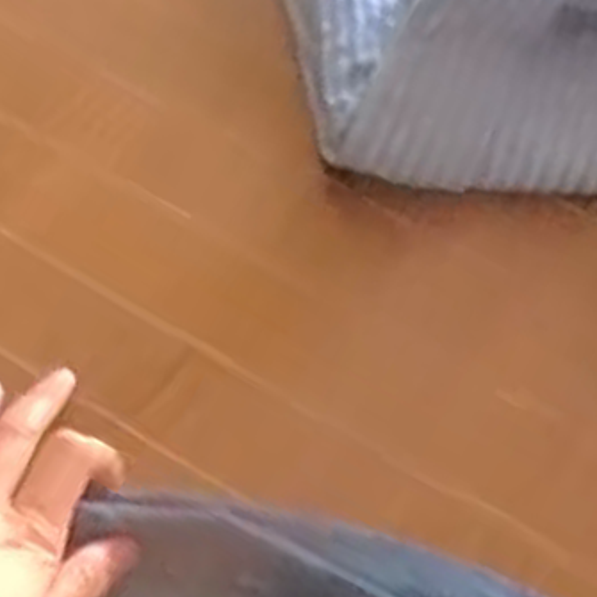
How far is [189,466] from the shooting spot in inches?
20.85

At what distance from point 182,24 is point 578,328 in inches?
9.45

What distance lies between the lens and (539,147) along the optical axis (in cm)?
60.4

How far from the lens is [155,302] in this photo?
1.892 ft

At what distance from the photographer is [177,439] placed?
0.54 meters

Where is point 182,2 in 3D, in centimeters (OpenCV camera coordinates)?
(-5.5, -14.0, 67.0)

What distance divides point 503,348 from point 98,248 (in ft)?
0.58

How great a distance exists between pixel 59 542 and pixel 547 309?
230 mm

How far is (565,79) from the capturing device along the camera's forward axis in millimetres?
609

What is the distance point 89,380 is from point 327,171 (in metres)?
0.14

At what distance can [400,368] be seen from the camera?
0.56 metres

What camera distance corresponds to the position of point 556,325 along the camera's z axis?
0.57 metres

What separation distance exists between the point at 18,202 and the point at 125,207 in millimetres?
46

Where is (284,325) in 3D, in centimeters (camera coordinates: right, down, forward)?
(-0.6, 1.1, 57.2)

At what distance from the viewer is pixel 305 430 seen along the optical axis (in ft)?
1.79

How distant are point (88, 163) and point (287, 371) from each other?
13.8 cm

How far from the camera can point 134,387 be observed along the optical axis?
1.796 ft

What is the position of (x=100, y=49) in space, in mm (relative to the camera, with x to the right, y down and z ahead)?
(-91, -115, 652)
